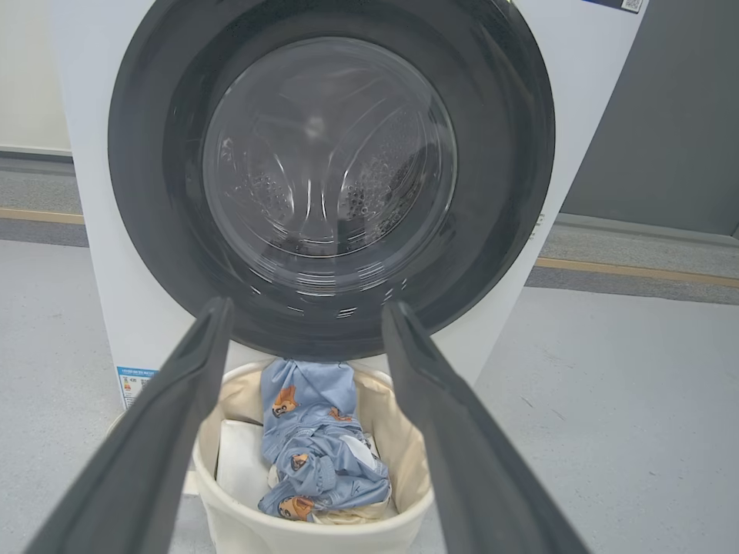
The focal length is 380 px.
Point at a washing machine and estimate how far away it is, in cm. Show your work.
Position in the image: (329, 145)
Edge pixels: (81, 202), (561, 202)
Apparent span = 561 - 81 = 480 px
Real span ≈ 59.8 cm
Depth = focal length × real span / apparent span = 380 × 59.8 / 480 = 47.3 cm
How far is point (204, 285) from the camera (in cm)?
48.7
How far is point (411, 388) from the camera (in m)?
0.081
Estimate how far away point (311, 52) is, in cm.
37.8
